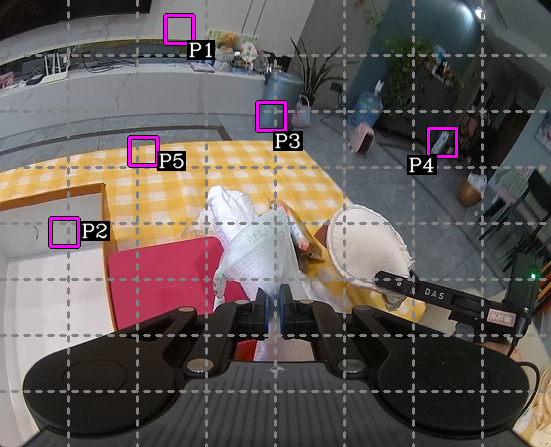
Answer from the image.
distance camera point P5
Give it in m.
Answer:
about 0.51 metres
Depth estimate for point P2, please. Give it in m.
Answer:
about 0.27 metres
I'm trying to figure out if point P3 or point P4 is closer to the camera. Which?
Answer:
point P3
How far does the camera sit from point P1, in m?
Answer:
about 1.26 metres
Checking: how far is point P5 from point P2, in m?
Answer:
about 0.30 metres
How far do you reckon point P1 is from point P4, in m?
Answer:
about 3.54 metres
